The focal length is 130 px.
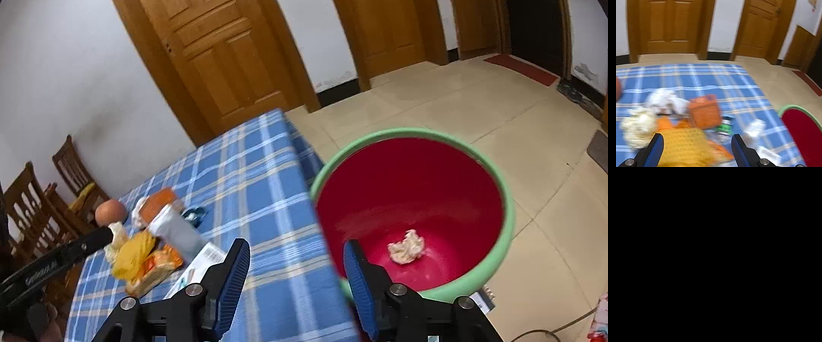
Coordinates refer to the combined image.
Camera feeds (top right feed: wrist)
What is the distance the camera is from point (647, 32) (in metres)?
1.430

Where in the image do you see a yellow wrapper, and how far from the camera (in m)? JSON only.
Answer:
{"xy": [686, 149], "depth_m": 0.159}

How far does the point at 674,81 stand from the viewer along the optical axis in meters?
0.329

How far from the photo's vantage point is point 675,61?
156.7 centimetres

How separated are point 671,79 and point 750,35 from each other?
194.9cm

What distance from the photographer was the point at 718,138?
0.709 feet

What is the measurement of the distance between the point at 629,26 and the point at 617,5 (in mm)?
295

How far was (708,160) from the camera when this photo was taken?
0.495 ft

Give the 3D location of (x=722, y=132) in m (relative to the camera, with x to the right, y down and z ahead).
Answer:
(0.007, 0.084, 0.217)

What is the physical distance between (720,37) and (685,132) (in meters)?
1.603

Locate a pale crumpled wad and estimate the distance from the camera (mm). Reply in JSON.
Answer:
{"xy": [638, 126], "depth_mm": 148}

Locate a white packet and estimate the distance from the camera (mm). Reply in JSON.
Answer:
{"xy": [754, 131], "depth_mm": 170}

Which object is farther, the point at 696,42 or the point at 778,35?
the point at 778,35

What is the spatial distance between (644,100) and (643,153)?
214 mm

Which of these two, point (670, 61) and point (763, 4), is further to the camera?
point (763, 4)

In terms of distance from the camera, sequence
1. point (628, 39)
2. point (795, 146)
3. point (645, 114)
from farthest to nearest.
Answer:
point (628, 39)
point (795, 146)
point (645, 114)

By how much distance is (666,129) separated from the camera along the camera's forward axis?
19.6 cm

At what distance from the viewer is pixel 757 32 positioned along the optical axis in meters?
2.010

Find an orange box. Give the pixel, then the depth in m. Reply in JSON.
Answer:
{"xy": [705, 111], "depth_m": 0.203}

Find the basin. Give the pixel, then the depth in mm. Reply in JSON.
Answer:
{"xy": [806, 138], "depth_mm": 395}

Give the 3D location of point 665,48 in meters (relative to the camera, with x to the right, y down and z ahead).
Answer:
(-0.707, -0.494, 1.655)

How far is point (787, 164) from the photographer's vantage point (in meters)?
0.202
